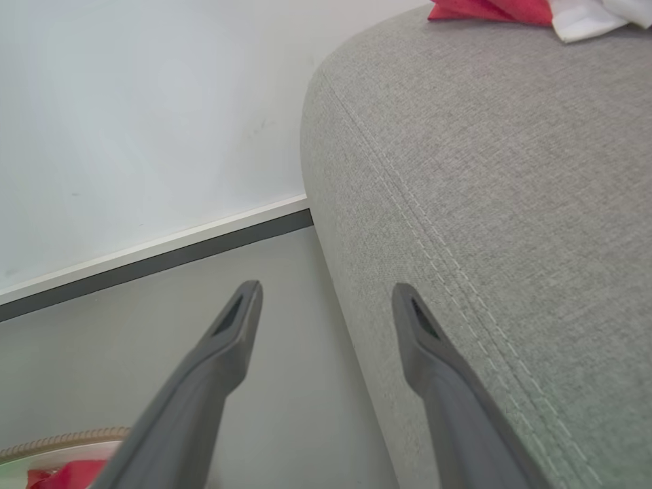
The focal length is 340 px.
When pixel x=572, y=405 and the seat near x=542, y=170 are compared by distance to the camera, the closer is pixel x=572, y=405.
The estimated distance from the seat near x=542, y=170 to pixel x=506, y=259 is 4.2cm.
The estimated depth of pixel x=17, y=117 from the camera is 41.1cm.
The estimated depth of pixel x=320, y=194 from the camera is 26.2cm.
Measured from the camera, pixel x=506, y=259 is 11.9cm away.
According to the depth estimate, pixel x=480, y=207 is 13.6cm from the camera.
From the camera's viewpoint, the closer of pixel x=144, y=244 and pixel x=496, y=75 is pixel x=496, y=75.
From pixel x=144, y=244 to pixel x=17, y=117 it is 24.2cm.
